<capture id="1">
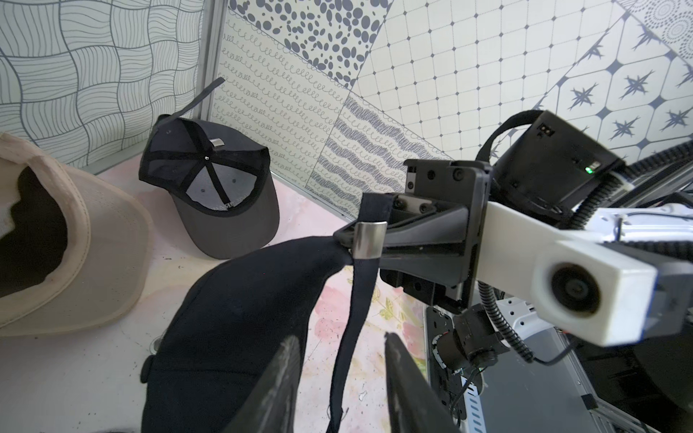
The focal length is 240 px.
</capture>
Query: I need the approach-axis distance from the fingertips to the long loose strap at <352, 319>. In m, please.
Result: Roughly 0.029 meters.
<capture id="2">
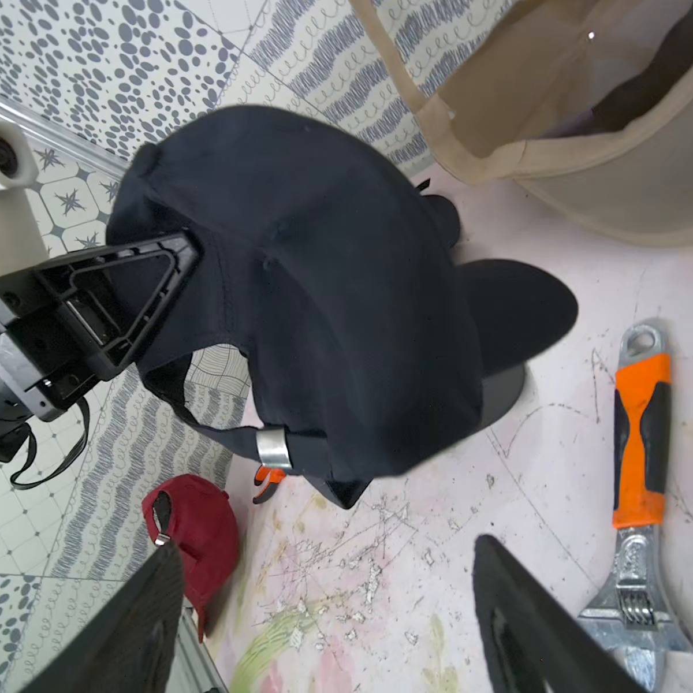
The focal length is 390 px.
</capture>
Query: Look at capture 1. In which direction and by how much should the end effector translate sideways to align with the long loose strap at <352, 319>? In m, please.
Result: Right: 0.006 meters.
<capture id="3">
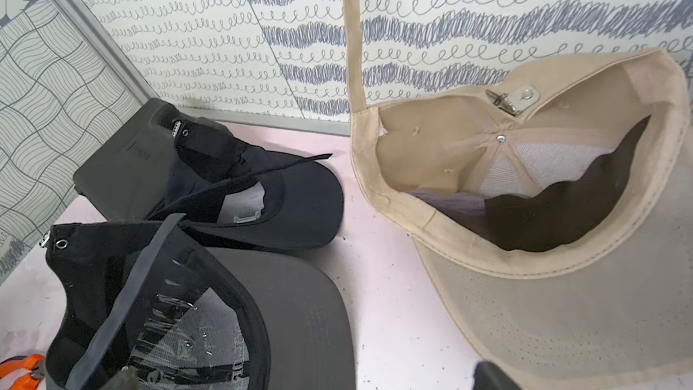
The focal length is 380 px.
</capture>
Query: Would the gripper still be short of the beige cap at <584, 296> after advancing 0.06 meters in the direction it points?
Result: Yes.
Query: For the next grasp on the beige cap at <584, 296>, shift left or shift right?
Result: Right.
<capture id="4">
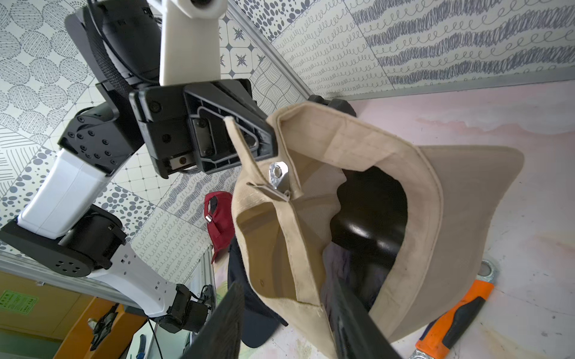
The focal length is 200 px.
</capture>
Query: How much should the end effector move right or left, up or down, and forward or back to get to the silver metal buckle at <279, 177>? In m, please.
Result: Left: 0.004 meters, up: 0.030 meters, forward: 0.049 meters.
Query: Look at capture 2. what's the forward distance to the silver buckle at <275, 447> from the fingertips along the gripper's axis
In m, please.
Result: Roughly 0.077 meters.
